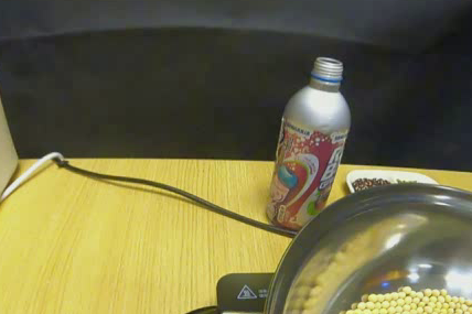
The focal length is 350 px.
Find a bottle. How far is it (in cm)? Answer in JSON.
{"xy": [317, 108], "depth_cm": 27.7}
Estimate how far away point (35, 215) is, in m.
0.339
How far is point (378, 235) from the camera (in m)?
0.207
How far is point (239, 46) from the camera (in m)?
0.439
